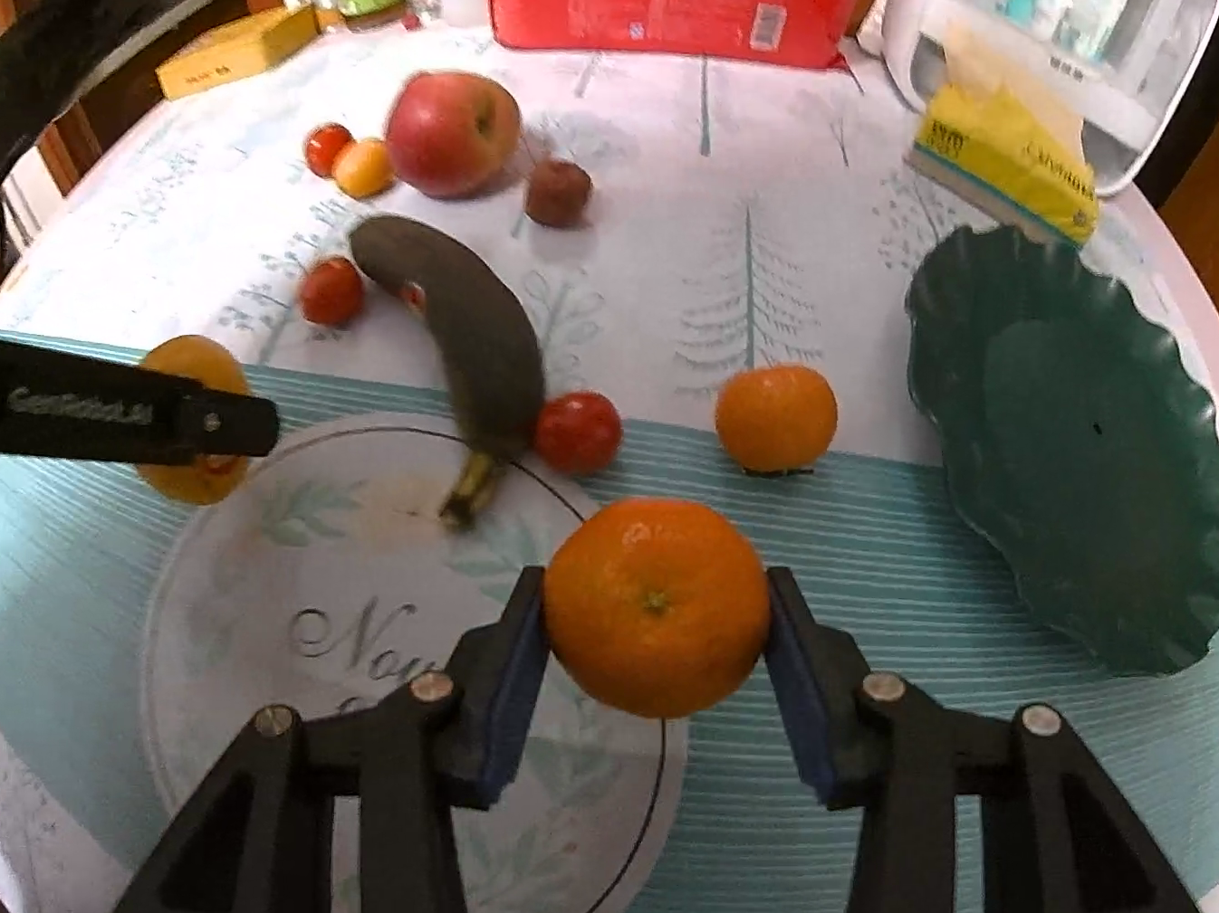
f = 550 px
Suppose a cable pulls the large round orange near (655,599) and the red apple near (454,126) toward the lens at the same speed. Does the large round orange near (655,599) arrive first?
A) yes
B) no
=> A
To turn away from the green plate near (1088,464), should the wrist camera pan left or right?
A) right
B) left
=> B
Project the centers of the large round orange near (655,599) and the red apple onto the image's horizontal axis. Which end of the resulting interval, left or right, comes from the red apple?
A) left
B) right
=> A
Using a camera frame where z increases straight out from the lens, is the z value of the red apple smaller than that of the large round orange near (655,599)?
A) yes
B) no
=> B
